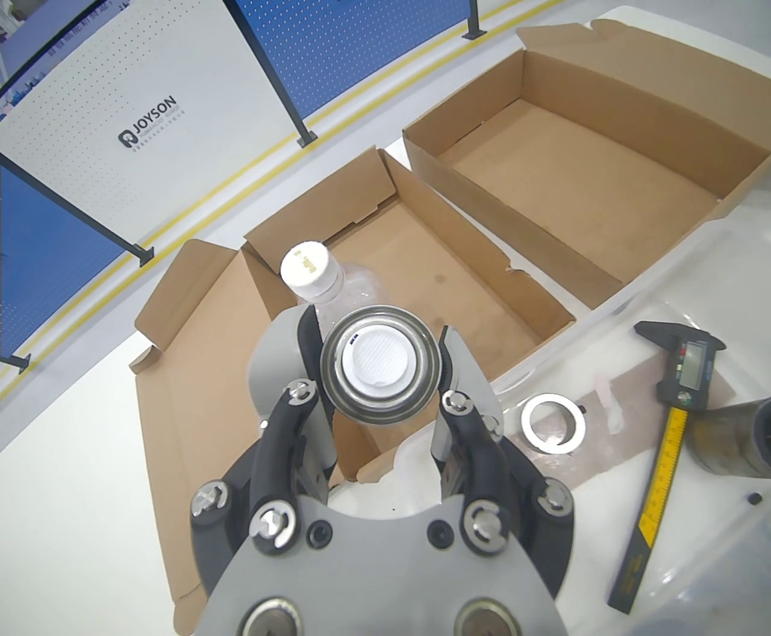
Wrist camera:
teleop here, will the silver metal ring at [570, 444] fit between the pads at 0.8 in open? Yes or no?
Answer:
no
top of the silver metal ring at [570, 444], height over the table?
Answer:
0.6 in
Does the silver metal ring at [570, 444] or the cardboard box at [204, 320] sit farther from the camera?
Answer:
the cardboard box
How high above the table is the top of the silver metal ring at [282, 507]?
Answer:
9.3 in
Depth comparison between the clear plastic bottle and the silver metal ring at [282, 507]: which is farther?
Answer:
the clear plastic bottle
